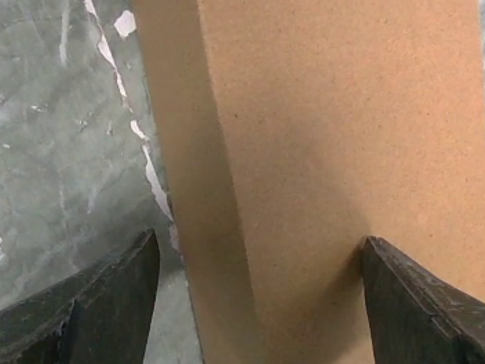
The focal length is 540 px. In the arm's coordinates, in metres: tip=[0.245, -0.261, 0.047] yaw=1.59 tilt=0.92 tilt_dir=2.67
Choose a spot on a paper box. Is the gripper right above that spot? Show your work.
Paper box: at (321, 54)
Where the gripper would land: (269, 249)
Error right in the image: about 0.005 m
Error up in the image: about 0.051 m
Image right, in the arm's axes = (cos(yaw), sin(yaw)) = (cos(1.59), sin(1.59)) = (-0.019, 1.000)
Image up, in the arm's axes = (-sin(yaw), cos(yaw)) = (-1.000, -0.019)
Move = error right * image right + error up * image up = 0.005 * (-0.019, 1.000) + 0.051 * (-1.000, -0.019) = (-0.051, 0.004) m
New position = tip + move = (0.245, -0.261) + (-0.051, 0.004) = (0.194, -0.257) m
Distance to move = sqrt((-0.051)^2 + 0.004^2) = 0.051 m
Lined up (within 0.02 m)? 0.051 >= 0.02, so no
